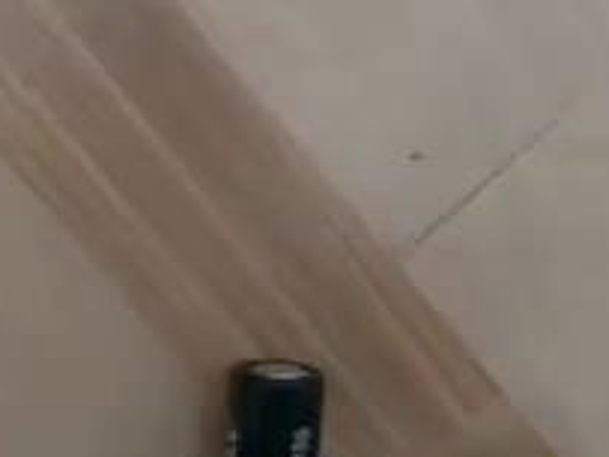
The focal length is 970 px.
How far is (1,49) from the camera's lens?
3.91 inches

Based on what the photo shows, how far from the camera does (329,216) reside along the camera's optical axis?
109mm

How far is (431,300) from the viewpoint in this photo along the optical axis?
113 millimetres

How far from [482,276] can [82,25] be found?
52mm

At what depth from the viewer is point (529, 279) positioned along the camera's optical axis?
11.5 cm

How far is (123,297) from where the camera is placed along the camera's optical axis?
0.346ft

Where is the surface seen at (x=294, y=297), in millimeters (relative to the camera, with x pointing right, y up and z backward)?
(-1, -8, -109)

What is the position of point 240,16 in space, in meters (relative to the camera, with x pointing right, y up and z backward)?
(-0.007, 0.022, -0.104)

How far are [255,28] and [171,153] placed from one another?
0.016 metres

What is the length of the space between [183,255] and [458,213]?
3.1cm

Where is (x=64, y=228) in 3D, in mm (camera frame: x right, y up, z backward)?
(-26, 0, -103)

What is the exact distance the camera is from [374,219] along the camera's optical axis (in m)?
0.110

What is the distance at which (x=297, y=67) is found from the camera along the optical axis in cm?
10.6

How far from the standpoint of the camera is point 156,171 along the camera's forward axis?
0.342 feet

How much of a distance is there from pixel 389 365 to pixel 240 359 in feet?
0.057

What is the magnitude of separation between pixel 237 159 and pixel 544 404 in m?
0.047

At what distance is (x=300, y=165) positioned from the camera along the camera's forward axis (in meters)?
0.107
